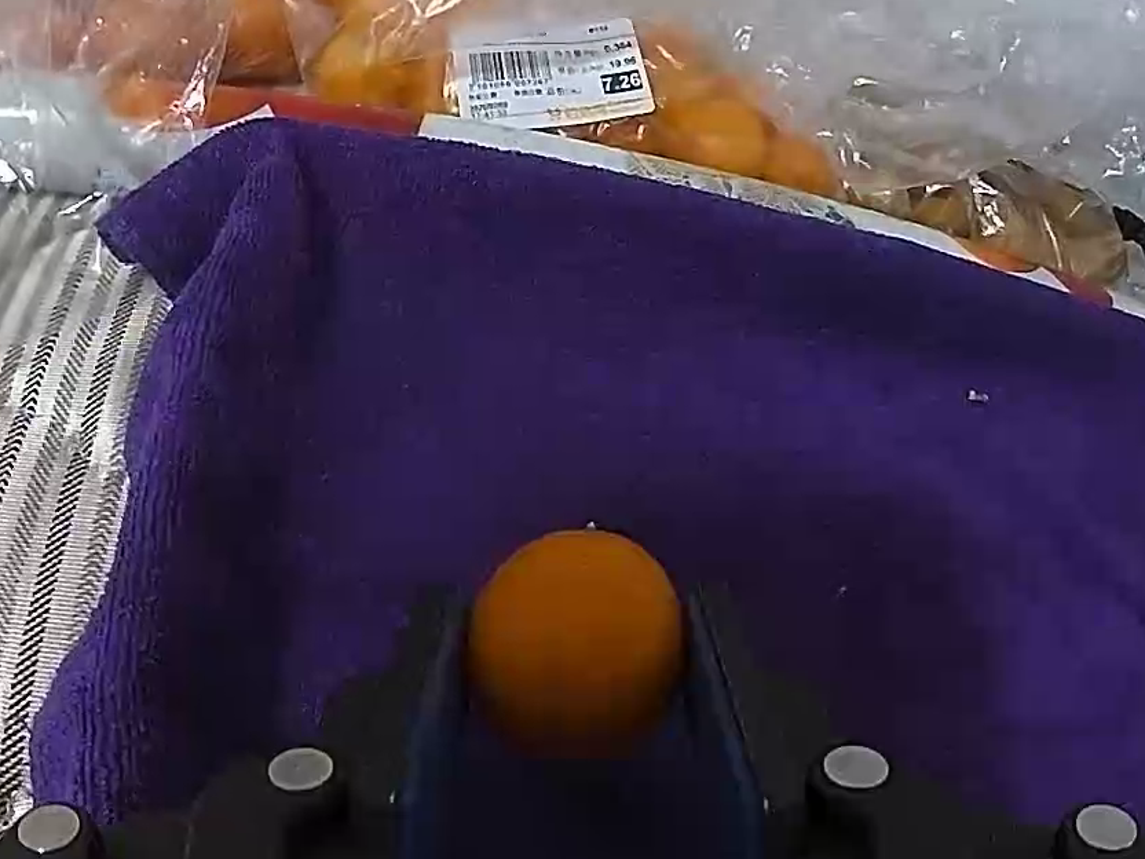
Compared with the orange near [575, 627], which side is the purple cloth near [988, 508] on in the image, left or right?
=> right
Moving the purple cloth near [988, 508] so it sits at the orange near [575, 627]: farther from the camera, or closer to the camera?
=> closer
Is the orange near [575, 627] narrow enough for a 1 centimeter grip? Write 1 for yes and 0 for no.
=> 0
